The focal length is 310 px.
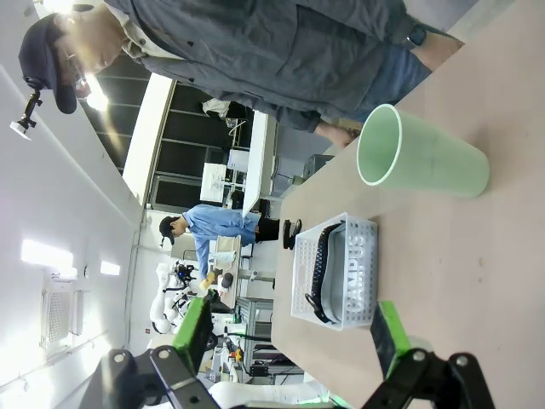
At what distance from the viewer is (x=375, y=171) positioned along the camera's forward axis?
0.328 meters

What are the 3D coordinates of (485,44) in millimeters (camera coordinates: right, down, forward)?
(299, -231, 300)

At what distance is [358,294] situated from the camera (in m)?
0.513

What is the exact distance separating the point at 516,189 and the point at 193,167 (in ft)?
17.886

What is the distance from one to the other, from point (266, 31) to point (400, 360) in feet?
1.845

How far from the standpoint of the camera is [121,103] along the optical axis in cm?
459.8

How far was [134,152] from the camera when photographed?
496.7 centimetres

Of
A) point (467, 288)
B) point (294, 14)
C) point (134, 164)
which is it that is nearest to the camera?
point (467, 288)

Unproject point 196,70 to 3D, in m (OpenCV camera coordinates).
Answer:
(-0.154, -0.315, 0.619)

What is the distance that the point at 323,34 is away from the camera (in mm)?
507

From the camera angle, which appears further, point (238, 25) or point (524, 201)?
point (238, 25)

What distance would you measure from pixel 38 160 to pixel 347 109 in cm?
354.3

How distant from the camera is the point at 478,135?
34.3 cm

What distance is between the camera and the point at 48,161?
3.002 metres

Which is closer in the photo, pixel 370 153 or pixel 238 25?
pixel 370 153

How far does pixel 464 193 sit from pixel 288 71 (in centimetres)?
40.4

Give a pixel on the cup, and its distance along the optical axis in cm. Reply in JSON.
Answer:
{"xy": [421, 157], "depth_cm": 27.3}

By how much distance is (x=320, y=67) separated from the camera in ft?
1.818
